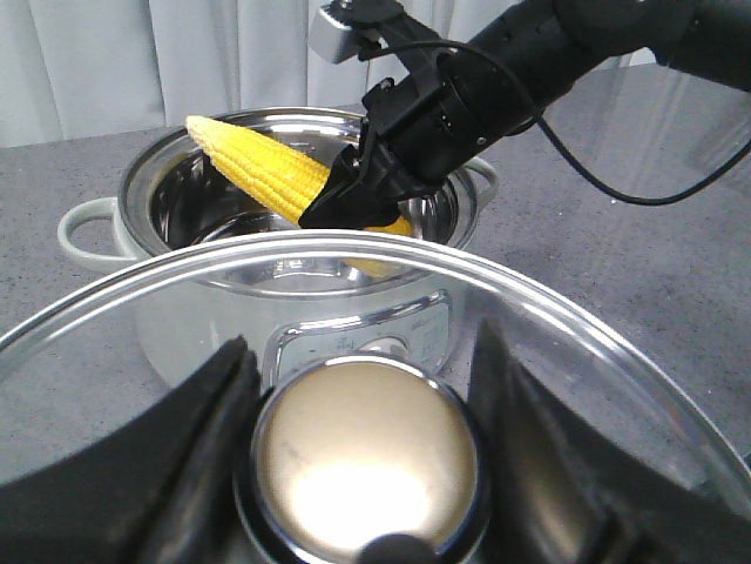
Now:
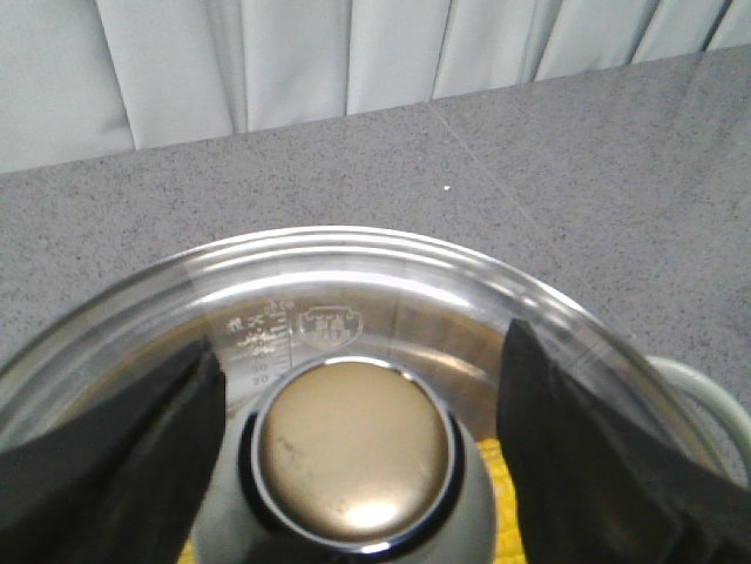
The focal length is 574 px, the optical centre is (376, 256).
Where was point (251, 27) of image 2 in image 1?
[244, 45]
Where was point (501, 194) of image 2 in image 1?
hidden
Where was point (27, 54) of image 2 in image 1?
[107, 57]
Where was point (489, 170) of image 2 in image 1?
hidden
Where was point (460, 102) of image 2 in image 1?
hidden
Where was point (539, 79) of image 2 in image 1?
hidden
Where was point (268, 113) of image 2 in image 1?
[254, 105]
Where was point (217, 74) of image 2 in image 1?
[222, 75]
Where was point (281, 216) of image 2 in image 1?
hidden
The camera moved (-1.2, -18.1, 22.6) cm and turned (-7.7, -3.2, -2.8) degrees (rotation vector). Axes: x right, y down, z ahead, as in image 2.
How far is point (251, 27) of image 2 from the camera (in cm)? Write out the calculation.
In image 1: (244, 45)
Lens distortion: small
Corrected for the turn = (244, 45) rotated by (7.7, 3.2, 2.8) degrees = (283, -51)
Disparity in y = -51 - 27 = -78 px
Pixels from centre = -51 - 256 = -307 px
Depth = (focal length · move down - pixels from centre · move ahead) / disparity = (574 · (-18.1) - (-307) · 22.6) / (-78) = (-10389.4 - (-6938.2)) / (-78) = -3451.2 / (-78) = 44.2 cm
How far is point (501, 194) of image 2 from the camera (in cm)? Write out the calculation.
In image 1: hidden, so can't triangulate
Estimated depth ≈ 48.5 cm
